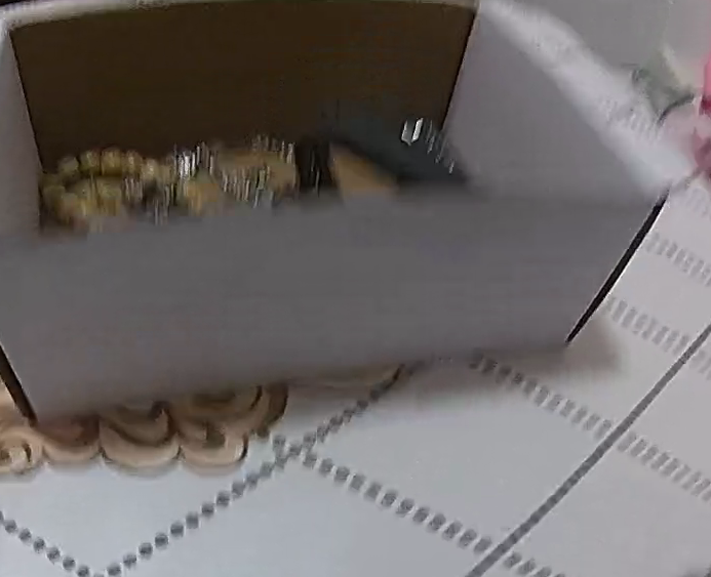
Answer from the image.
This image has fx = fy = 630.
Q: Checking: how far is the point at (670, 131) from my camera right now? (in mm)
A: approx. 758mm
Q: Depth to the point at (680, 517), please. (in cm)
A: approx. 17.9cm
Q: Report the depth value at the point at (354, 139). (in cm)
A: approx. 17.4cm
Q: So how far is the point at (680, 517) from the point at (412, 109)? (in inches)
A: approx. 7.4in
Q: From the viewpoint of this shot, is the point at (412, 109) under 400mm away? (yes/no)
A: yes
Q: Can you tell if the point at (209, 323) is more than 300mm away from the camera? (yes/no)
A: no
